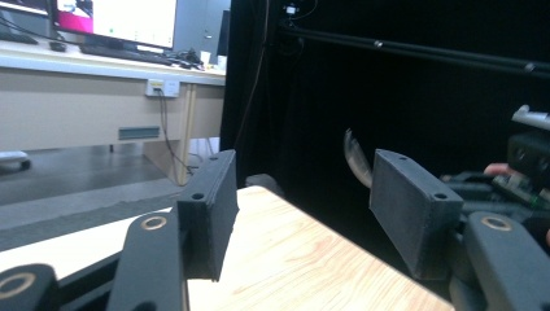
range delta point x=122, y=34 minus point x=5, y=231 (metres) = 0.41
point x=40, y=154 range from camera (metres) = 1.76
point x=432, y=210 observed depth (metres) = 0.07
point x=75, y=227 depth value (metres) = 1.26
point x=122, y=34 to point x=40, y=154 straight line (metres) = 0.94
